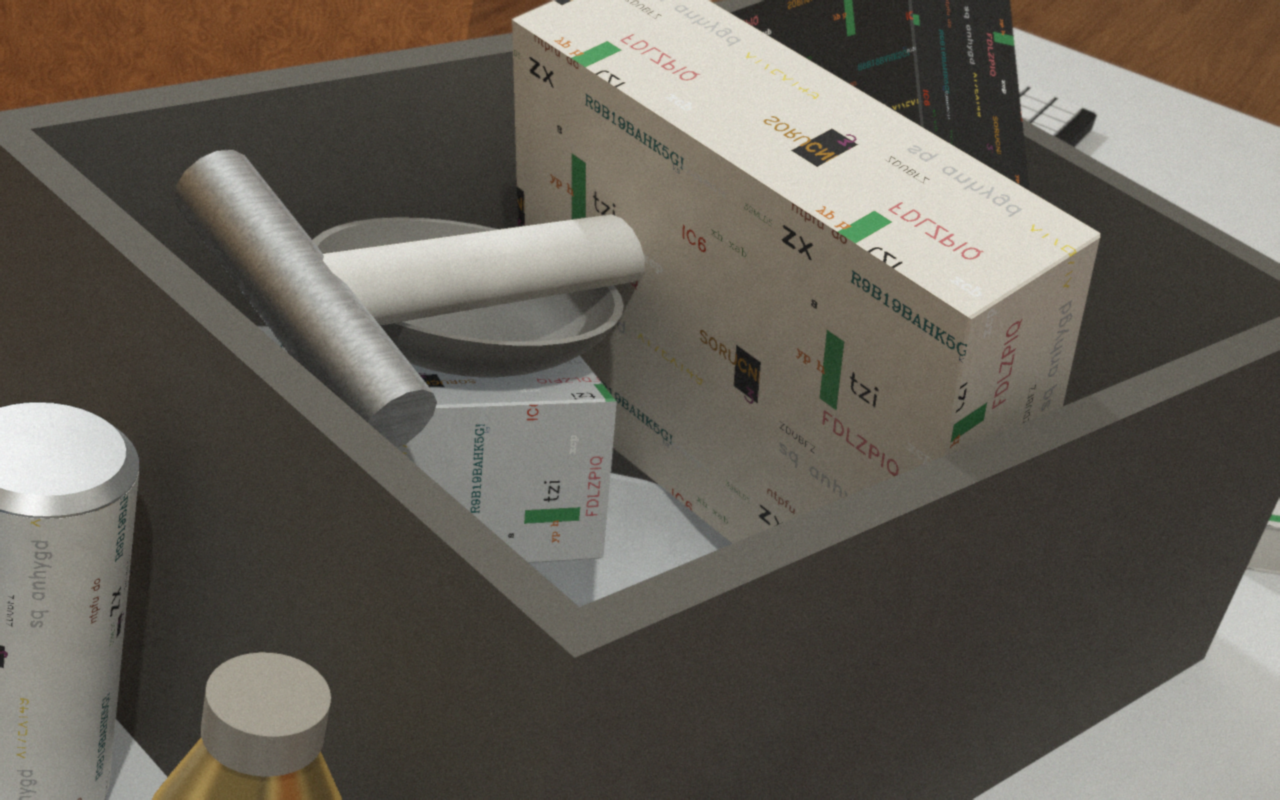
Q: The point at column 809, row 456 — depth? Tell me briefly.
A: Approximately 67.9 centimetres.
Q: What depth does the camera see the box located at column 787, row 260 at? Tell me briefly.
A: 63.8 centimetres from the camera.
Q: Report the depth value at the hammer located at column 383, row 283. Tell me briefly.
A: Around 61.9 centimetres.
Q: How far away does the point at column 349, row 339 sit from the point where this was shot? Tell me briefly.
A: About 58.8 centimetres from the camera.
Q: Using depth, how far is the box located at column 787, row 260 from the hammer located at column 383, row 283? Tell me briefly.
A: They're about 12.8 centimetres apart.
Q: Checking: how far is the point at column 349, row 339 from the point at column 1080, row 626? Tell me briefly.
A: About 28.8 centimetres.
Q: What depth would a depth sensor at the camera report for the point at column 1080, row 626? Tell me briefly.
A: Approximately 71.0 centimetres.
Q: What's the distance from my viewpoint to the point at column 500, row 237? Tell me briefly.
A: Depth: 66.0 centimetres.
